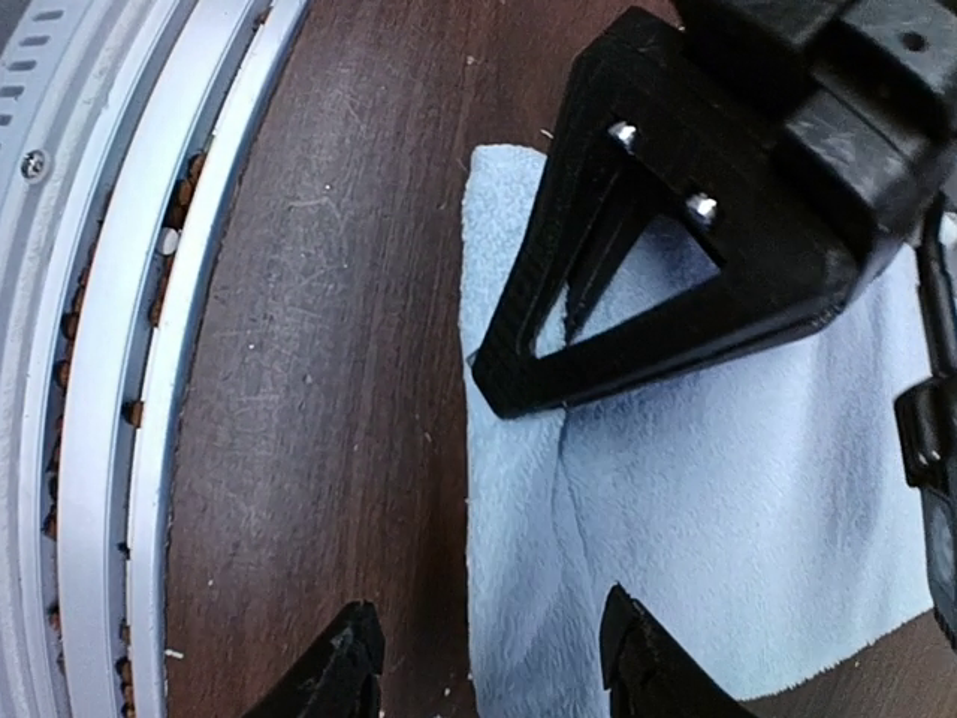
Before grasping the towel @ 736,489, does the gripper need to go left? No.
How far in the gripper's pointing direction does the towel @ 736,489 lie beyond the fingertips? That'd be 4.7 cm.
